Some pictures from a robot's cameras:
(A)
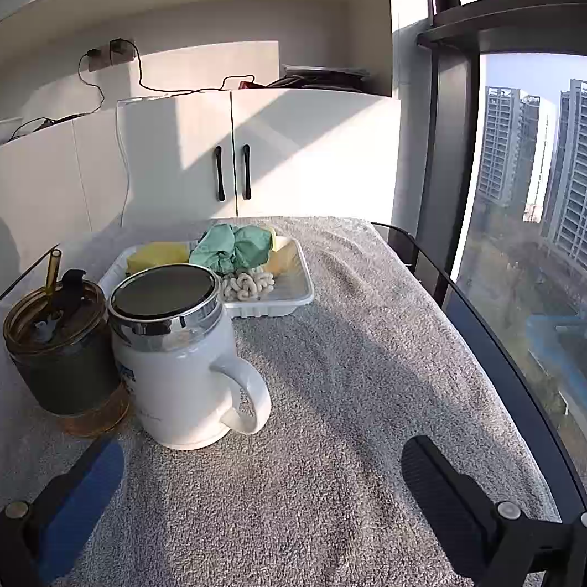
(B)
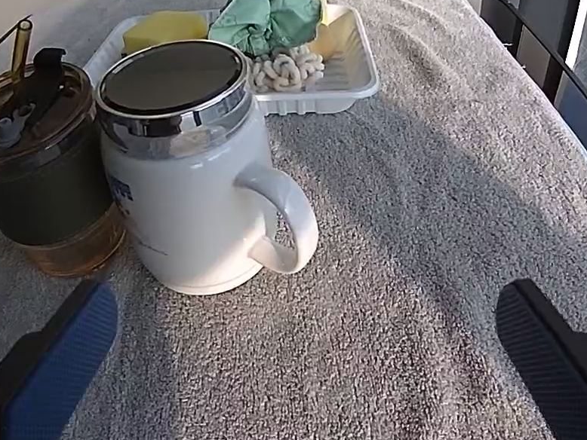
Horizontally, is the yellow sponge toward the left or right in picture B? left
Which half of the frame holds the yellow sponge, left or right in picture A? left
